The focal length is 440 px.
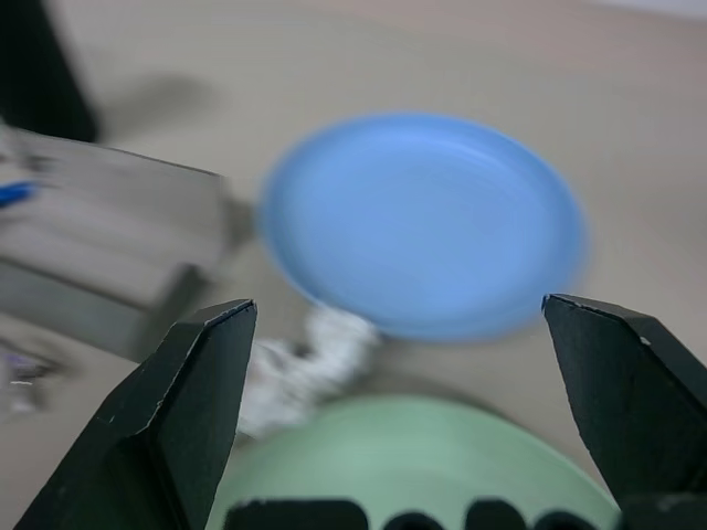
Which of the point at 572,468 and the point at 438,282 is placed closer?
the point at 572,468

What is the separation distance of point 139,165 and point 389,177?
161 millimetres

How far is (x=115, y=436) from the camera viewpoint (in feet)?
0.186

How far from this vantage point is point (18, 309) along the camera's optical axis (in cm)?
22.8

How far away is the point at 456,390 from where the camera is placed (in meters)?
0.207

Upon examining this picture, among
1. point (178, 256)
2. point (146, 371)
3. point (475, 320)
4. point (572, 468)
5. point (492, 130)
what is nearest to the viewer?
point (146, 371)

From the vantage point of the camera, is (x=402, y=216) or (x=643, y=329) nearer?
(x=643, y=329)

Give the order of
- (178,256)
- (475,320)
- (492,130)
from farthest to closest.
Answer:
1. (492,130)
2. (178,256)
3. (475,320)

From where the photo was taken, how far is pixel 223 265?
0.259 m

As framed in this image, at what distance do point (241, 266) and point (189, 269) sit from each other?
29 mm

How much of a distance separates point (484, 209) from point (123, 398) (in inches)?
10.29

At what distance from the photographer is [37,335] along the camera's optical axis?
0.231m

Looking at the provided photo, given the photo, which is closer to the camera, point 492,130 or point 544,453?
point 544,453

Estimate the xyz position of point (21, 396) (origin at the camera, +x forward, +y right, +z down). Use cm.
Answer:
(21.0, -15.8, 6.4)

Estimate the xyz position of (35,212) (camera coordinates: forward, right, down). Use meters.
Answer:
(0.290, -0.209, -0.035)

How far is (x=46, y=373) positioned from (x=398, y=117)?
26.7cm

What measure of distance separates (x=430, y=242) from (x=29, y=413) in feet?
0.749

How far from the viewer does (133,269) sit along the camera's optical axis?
0.257 m

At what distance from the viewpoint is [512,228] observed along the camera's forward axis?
27.4 centimetres

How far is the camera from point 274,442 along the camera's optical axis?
0.628ft

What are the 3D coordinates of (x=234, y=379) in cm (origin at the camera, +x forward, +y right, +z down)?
(9.0, -2.3, 2.4)

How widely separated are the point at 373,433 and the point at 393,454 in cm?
1.2

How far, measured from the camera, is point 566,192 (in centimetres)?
27.9
